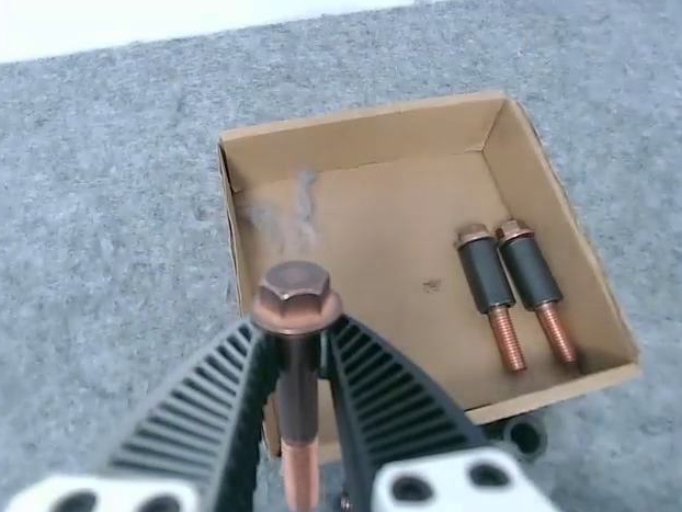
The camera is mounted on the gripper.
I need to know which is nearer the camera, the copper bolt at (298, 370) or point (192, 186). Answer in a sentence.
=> That would be the copper bolt at (298, 370).
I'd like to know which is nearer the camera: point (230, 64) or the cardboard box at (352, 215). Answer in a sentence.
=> That would be the cardboard box at (352, 215).
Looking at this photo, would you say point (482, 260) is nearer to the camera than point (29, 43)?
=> yep
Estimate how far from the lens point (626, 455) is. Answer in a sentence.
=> It's 20.7 centimeters away.
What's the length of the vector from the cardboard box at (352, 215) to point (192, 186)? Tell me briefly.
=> 9.0 centimeters
